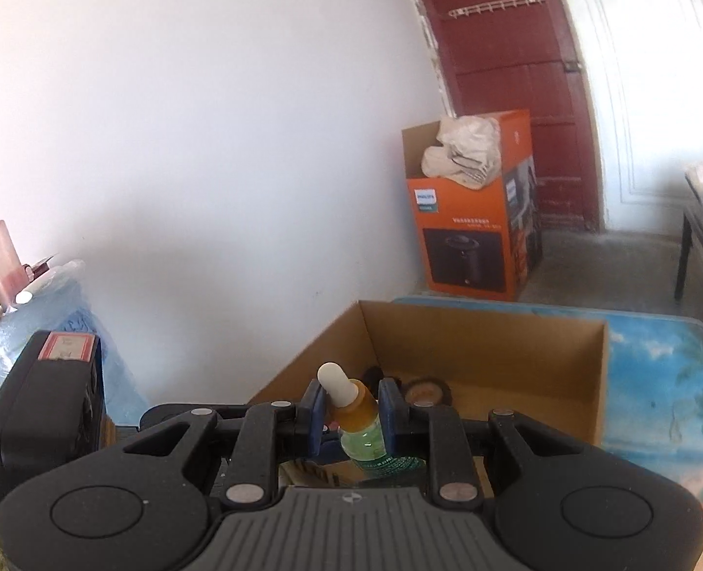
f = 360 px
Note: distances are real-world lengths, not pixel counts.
I'm wondering how far the spot at (157, 445) is from the spot at (206, 395). Reply in plain English. approx 37.5 inches
Measure the straight-line distance from the spot at (515, 84) to the spot at (344, 179). Reply in plain English. I'd say 45.2 inches.
Guess how far the spot at (293, 283) is from the lens. Reply in plain English. About 44.6 inches from the camera.
The spot at (515, 84) or the spot at (157, 445): which one is farther away from the camera? Reply in plain English. The spot at (515, 84) lies farther out.
